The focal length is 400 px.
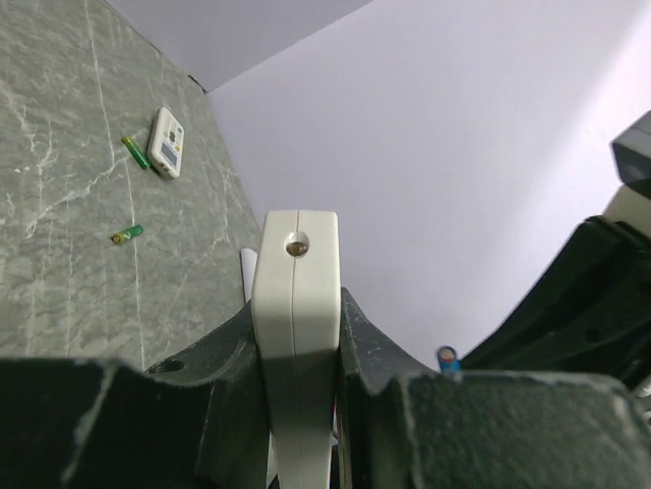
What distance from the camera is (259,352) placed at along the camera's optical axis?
9.2cm

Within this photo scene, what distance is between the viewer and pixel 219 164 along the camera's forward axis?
30.23 inches

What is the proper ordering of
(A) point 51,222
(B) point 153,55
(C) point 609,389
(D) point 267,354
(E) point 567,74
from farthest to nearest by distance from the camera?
(E) point 567,74 → (B) point 153,55 → (A) point 51,222 → (D) point 267,354 → (C) point 609,389

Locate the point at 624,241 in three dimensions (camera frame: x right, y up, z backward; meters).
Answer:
(0.151, 0.003, -0.198)

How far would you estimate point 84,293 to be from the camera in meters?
0.33

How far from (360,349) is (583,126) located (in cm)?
86.6

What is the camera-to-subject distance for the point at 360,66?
84.8cm

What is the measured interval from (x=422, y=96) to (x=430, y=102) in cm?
2.1

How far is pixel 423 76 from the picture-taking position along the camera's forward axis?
0.82 metres

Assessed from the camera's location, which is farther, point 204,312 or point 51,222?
point 204,312

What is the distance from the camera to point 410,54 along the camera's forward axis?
82.7 centimetres

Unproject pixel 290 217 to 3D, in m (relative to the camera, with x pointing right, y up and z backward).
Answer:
(-0.009, 0.008, -0.103)

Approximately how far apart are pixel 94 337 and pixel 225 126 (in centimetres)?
68.3

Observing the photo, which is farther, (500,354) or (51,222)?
(51,222)

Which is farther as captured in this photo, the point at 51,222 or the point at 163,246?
the point at 163,246

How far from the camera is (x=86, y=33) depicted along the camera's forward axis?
1.683ft

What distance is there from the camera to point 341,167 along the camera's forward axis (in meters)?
0.84

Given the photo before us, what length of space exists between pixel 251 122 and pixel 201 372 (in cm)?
88.0

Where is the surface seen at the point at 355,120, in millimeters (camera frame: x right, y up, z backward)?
(66, 268, -844)

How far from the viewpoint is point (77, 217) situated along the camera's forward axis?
357mm

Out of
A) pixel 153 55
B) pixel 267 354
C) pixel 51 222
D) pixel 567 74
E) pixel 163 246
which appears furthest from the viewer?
pixel 567 74

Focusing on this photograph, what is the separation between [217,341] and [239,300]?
515 mm

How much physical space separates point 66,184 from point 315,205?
0.54m
